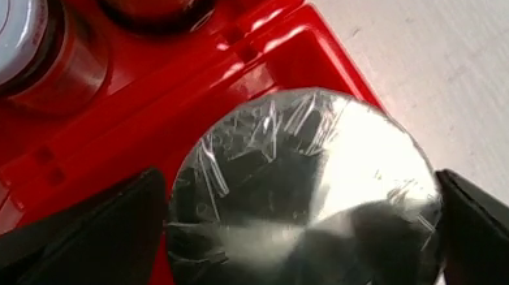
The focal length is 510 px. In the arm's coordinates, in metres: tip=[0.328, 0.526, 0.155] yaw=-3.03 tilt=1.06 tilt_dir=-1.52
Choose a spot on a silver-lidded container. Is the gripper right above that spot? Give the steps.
Silver-lidded container: at (306, 258)
Going straight down, the gripper lands at: (297, 180)
Offset right in the image ≈ 0.001 m
Offset up in the image ≈ -0.020 m
Image right, in the arm's axes = (cos(yaw), sin(yaw)) = (cos(-3.03), sin(-3.03)) = (-0.994, -0.111)
Image up, in the arm's axes = (-sin(yaw), cos(yaw)) = (0.111, -0.994)
Move = offset right · image right + offset up · image up = 0.001 · (-0.994, -0.111) + (-0.020) · (0.111, -0.994) = (-0.003, 0.020) m
Target = tip + move = (0.328, 0.526) + (-0.003, 0.020) = (0.325, 0.546) m
Length of the move = √((-0.003)² + 0.020²) = 0.02022 m
Lined up (within 0.02 m)? 0.02022 ≥ 0.02, so no
